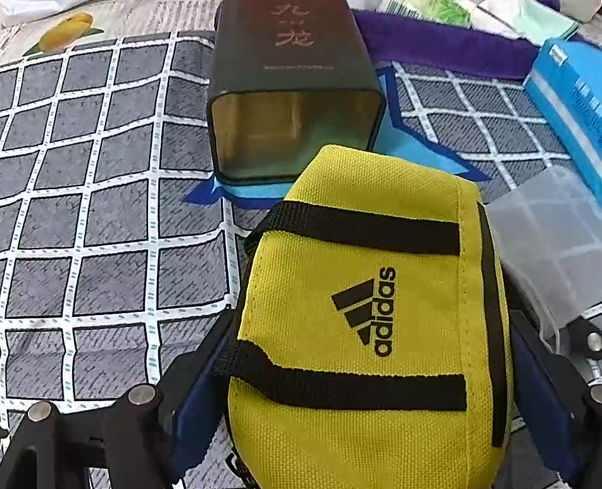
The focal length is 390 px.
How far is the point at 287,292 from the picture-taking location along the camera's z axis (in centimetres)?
10.6

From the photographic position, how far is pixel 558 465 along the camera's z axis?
60 millimetres

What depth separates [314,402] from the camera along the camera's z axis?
91 millimetres

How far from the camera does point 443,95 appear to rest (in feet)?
0.827

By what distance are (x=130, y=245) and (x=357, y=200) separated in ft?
0.398

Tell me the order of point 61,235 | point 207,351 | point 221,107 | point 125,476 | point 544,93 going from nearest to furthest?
point 125,476 → point 207,351 → point 221,107 → point 61,235 → point 544,93

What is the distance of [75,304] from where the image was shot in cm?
15.9

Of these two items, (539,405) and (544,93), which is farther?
(544,93)

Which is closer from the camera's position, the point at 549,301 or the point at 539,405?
the point at 539,405

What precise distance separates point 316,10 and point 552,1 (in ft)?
1.117

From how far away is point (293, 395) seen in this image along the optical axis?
3.61 inches

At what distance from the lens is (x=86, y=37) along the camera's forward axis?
0.277 metres

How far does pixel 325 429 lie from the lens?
0.283 ft

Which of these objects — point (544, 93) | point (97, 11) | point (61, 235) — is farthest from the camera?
point (97, 11)

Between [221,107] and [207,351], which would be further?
[221,107]

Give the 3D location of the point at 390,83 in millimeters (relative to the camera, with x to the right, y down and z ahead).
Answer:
(60, -113, 251)

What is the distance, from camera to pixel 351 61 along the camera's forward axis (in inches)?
6.55

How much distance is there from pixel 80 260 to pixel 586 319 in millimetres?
264

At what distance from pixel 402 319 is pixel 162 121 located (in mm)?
182

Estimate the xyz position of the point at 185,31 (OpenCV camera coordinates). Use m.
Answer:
(-0.093, -0.154, 0.250)

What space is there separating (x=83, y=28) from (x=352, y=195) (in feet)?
1.121

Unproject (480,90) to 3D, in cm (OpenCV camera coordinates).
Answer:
(13.6, -12.0, 26.0)

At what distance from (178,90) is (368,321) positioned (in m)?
0.195
